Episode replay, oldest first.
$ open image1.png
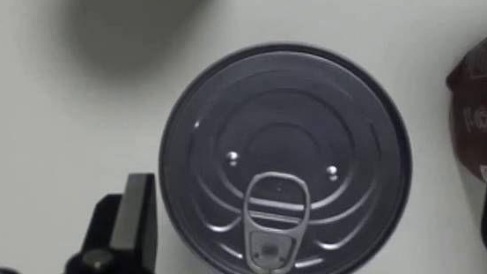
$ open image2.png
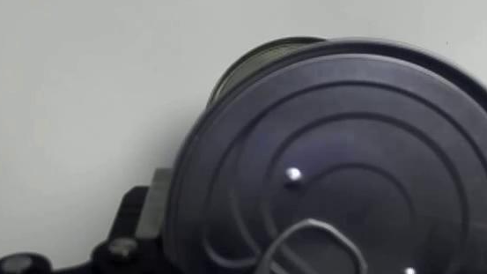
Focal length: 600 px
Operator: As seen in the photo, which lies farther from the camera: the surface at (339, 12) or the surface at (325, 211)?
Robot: Probably the surface at (339, 12).
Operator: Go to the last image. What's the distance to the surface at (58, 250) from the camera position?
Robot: The surface at (58, 250) sits about 0.340 metres away.
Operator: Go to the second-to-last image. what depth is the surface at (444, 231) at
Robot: Estimated at 0.282 metres.
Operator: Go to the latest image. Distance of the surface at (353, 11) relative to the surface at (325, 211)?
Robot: My estimate is 0.230 metres.
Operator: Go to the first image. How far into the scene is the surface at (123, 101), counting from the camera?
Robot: That's 0.285 metres.
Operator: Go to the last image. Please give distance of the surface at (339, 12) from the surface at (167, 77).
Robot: My estimate is 0.106 metres.
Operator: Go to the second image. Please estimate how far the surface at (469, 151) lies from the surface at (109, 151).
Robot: Best guess: 0.245 metres.
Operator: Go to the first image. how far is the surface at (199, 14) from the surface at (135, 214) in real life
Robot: About 0.164 metres.
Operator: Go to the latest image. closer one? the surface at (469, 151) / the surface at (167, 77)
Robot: It's the surface at (469, 151).
